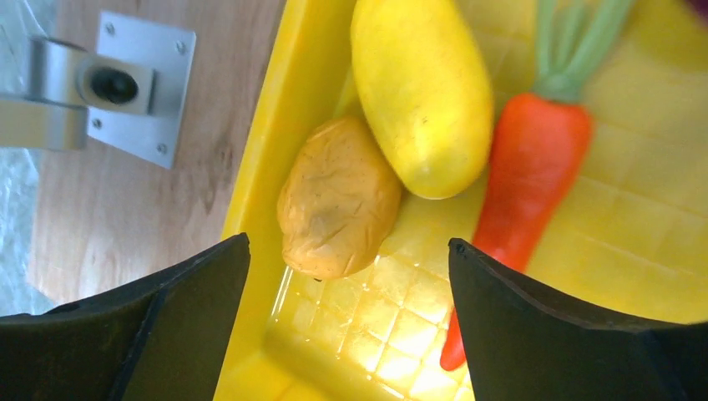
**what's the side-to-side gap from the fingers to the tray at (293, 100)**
left: 29 millimeters

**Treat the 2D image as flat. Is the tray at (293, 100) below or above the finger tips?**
above

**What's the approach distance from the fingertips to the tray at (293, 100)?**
roughly 76 millimeters

